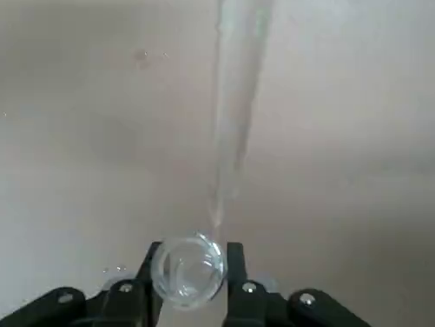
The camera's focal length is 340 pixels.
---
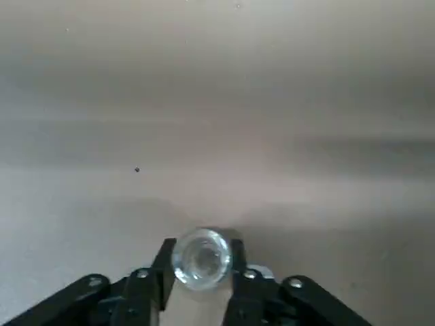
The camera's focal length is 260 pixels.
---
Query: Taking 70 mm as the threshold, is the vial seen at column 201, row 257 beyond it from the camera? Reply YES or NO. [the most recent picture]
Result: YES
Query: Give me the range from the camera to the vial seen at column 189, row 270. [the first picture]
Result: About 133 mm from the camera.
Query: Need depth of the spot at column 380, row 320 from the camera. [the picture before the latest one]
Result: Roughly 289 mm.
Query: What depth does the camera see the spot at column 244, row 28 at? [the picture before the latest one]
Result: It's roughly 324 mm from the lens.
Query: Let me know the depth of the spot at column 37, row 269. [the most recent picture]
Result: The camera is 165 mm from the spot at column 37, row 269.
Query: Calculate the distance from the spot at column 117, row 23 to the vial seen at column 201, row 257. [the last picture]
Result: I get 211 mm.
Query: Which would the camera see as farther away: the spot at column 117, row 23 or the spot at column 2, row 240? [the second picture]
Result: Farther: the spot at column 117, row 23
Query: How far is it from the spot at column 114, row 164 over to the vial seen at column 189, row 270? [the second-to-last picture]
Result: approx 198 mm
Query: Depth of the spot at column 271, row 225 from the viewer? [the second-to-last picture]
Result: About 299 mm from the camera.
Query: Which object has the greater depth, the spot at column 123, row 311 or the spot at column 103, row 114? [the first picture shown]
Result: The spot at column 103, row 114 is the more distant one.
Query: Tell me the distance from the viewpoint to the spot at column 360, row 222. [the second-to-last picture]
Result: That's 299 mm.
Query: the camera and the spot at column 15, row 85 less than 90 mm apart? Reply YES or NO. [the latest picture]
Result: NO
